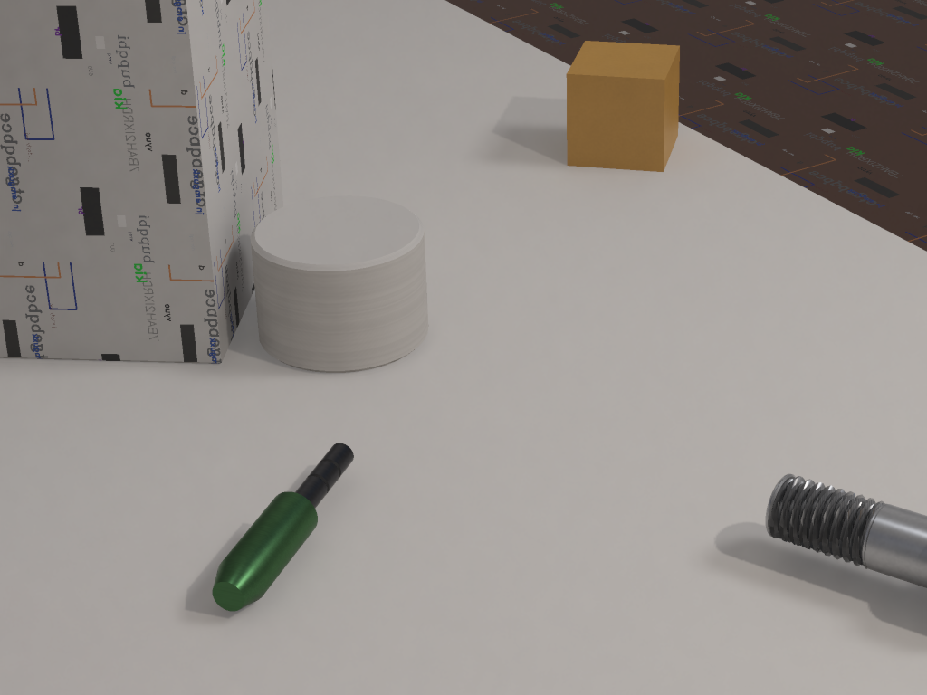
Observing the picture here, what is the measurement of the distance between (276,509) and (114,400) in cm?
9.3

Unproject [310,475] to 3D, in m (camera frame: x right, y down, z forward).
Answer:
(-0.037, 0.031, 0.501)

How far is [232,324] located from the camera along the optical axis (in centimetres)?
58.3

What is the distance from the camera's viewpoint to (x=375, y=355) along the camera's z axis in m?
0.564

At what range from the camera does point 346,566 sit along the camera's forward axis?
48.2cm

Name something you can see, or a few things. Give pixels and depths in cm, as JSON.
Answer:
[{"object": "block", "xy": [623, 106], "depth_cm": 67.4}]

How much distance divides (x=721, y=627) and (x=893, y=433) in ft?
0.323

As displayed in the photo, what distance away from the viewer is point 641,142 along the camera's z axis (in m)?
0.679

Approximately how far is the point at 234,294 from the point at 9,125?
82 millimetres

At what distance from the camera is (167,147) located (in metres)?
0.542

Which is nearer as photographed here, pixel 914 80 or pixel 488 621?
pixel 488 621

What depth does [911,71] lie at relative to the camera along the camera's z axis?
8.449 feet

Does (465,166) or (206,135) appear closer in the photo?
(206,135)

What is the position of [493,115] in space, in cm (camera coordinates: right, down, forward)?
(1.1, -8.3, 73.2)

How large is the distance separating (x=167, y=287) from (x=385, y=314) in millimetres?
60

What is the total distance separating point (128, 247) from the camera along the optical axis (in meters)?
0.557

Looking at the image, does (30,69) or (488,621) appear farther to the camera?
(30,69)

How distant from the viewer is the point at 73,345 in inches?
22.59
